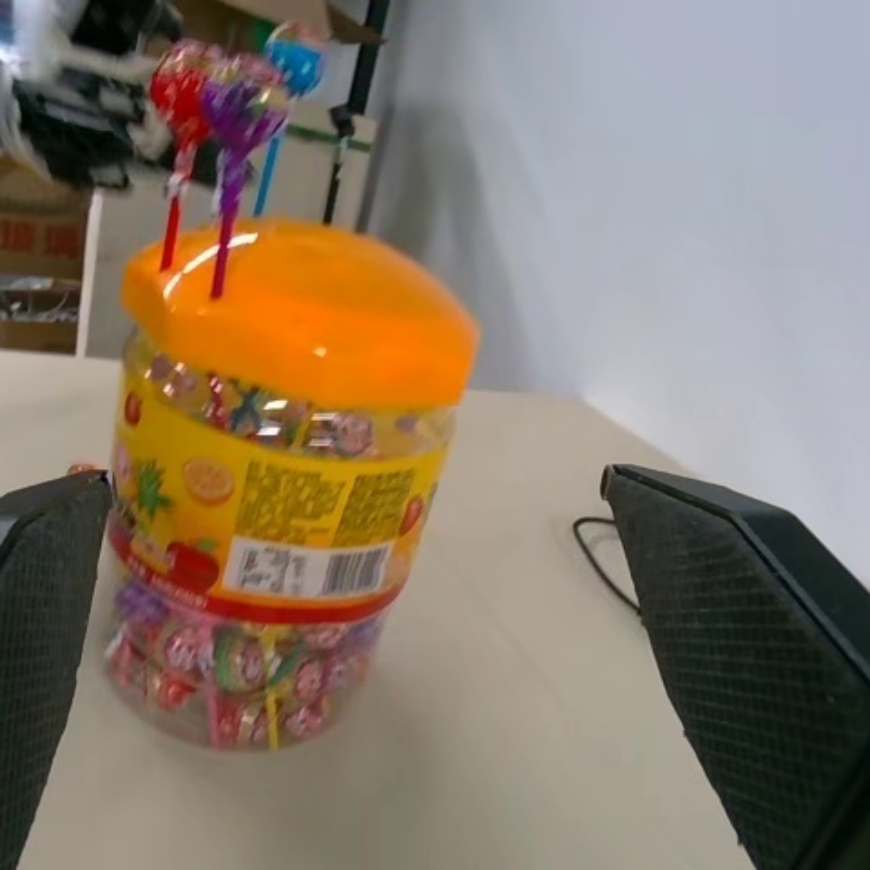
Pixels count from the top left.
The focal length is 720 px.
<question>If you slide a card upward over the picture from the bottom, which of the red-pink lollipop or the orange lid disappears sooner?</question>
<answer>The orange lid.</answer>
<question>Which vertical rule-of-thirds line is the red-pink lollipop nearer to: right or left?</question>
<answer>Left.</answer>
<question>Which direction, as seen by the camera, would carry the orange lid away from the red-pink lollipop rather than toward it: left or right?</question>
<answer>Right.</answer>
